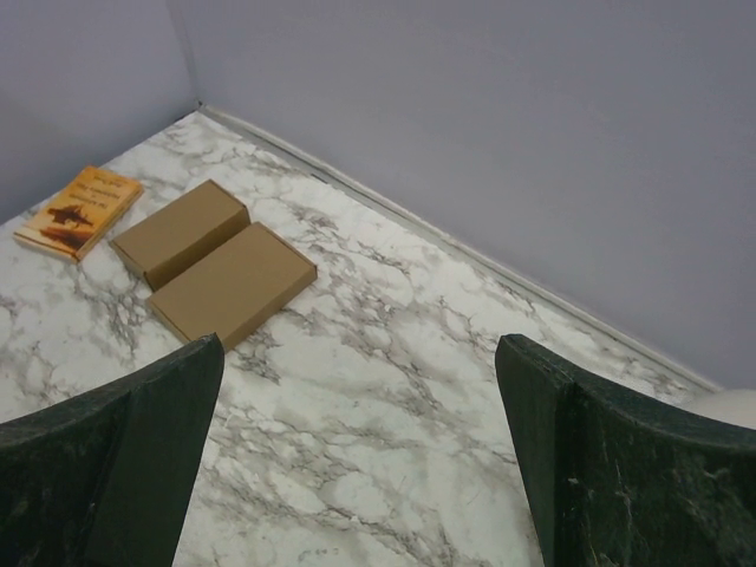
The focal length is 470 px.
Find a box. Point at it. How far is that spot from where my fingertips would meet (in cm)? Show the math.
Where the fingertips would meet: at (358, 342), depth ≈ 14.9 cm
Box: at (253, 274), depth ≈ 66.4 cm
Ahead = object depth − fingertip depth = 66.4 − 14.9 = 51.5 cm
Right of the fingertips ≈ -17.4 cm
Down from the fingertips ≈ -3.4 cm
Total distance = √(ahead² + right² + down²) = √(51.5² + (-17.4)² + (-3.4)²) = 54.5 cm
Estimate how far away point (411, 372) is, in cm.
61.8
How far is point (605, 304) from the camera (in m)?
0.659
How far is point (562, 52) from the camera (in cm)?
47.7
